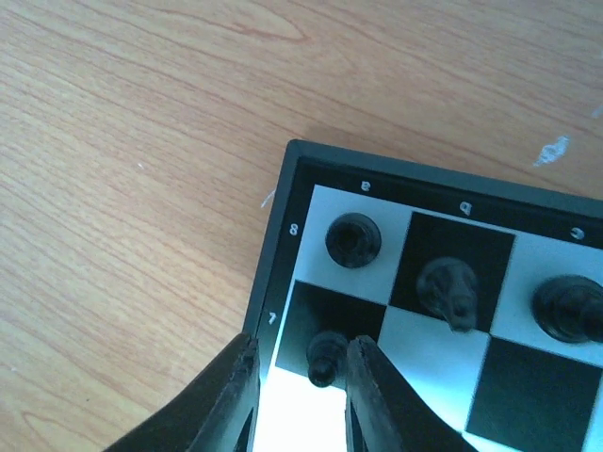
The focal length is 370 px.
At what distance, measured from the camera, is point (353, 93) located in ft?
0.457

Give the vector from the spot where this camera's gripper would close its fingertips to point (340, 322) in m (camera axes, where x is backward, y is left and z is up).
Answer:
(-0.026, -0.012, 0.000)

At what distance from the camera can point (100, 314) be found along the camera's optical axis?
0.529ft

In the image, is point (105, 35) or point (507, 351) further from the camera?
point (105, 35)

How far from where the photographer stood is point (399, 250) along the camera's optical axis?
0.388 ft

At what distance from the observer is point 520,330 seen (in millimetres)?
110

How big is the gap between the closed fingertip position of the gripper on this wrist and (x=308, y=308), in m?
0.029

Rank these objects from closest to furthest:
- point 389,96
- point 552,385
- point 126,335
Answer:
point 552,385, point 389,96, point 126,335

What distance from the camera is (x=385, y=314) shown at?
0.119 m

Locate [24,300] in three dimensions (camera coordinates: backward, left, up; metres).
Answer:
(-0.170, 0.129, -0.036)

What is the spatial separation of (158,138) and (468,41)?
127mm

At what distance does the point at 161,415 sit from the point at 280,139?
0.363ft

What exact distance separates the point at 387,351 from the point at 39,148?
0.580 feet

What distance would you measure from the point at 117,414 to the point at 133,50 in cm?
16.0

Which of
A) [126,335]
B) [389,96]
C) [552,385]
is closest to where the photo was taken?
[552,385]

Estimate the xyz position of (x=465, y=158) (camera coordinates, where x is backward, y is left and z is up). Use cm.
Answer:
(-13.0, -5.8, 2.3)

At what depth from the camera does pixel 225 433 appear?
6.4 cm

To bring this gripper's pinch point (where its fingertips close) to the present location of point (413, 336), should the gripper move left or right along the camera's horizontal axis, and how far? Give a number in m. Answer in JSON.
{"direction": "right", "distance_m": 0.034}

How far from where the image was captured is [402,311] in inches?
4.63

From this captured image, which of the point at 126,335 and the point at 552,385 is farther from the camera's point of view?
the point at 126,335

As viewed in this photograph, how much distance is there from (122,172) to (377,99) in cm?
11.1

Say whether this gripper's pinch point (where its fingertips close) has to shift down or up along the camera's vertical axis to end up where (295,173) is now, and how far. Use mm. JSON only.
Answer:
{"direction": "up", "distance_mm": 50}

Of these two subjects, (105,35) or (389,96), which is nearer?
(389,96)

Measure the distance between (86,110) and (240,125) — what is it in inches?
2.98

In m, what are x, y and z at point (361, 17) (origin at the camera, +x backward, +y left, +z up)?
(-0.139, -0.023, 0.079)

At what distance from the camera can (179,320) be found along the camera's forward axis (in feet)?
0.502

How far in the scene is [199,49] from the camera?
0.505 ft
